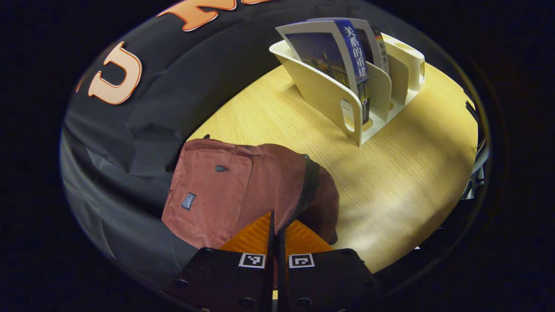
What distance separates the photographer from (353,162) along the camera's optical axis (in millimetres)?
252

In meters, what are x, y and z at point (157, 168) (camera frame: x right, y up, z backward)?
(-0.556, -0.067, -0.492)

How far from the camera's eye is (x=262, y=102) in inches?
18.23

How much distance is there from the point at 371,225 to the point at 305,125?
0.954ft

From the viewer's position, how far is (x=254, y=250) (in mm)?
73

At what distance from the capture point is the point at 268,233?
0.10 metres

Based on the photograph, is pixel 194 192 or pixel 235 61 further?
pixel 235 61

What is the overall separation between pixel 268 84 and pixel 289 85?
108 millimetres

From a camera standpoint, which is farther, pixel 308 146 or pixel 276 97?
pixel 276 97

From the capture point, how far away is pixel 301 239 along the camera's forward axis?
0.290ft

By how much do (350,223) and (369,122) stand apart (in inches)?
9.29

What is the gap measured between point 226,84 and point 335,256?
0.64 metres

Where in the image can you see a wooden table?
(404,173)

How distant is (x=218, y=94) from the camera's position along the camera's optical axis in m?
0.52

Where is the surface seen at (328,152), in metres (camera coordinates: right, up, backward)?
(0.106, 0.008, -0.285)

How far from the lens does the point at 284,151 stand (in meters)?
0.23

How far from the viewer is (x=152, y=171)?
478mm

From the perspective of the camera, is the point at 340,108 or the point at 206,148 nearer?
the point at 340,108
